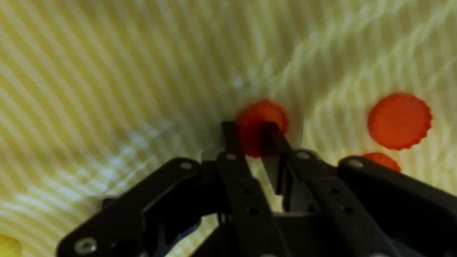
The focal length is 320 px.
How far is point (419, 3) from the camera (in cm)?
14.5
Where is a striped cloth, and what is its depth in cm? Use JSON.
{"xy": [98, 48], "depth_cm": 13.5}
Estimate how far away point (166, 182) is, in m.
0.109
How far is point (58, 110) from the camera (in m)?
0.144
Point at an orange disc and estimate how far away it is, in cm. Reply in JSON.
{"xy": [398, 120], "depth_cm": 17.3}
